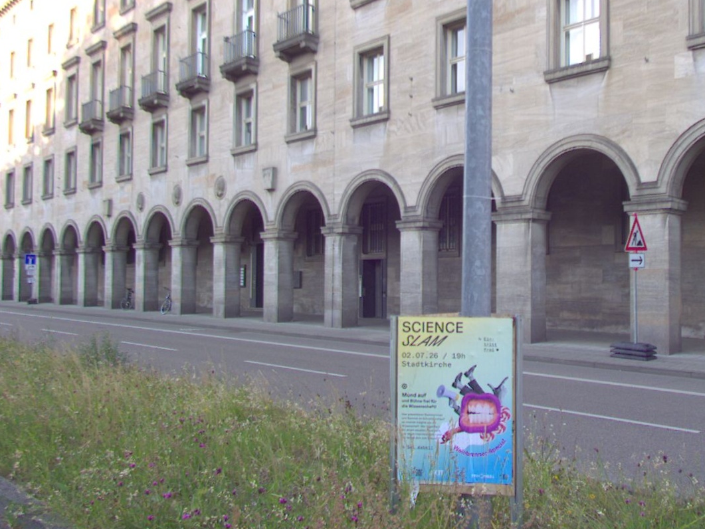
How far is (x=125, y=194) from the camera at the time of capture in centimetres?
3465

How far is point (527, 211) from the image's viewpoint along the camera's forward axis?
1627 centimetres

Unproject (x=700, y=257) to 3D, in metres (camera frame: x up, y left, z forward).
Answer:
(0.18, -9.05, 16.28)

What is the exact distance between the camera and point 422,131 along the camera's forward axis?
63.2ft

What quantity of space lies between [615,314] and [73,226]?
31.7 metres

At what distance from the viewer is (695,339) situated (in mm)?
16323

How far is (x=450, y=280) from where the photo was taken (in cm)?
2280

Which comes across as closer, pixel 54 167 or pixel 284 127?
pixel 284 127

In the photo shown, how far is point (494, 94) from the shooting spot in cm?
347

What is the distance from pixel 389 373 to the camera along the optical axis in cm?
1195

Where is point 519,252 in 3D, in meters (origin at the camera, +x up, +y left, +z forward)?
(0.29, -4.30, 16.57)

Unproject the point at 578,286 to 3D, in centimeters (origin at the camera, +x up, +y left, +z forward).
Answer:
(-63, -670, 1903)

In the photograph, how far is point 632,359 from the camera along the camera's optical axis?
42.9 feet

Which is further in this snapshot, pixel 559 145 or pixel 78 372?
pixel 559 145

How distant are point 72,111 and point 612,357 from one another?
36.6 m

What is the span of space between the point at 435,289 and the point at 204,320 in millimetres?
11851

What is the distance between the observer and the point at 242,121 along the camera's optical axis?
89.2 feet

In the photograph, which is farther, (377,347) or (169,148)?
(169,148)

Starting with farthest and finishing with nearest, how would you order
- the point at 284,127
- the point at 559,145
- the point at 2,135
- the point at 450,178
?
the point at 2,135, the point at 284,127, the point at 450,178, the point at 559,145

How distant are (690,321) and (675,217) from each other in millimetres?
4057

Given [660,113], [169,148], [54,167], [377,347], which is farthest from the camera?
[54,167]

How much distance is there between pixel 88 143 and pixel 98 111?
1781mm

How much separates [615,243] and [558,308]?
8.81 ft
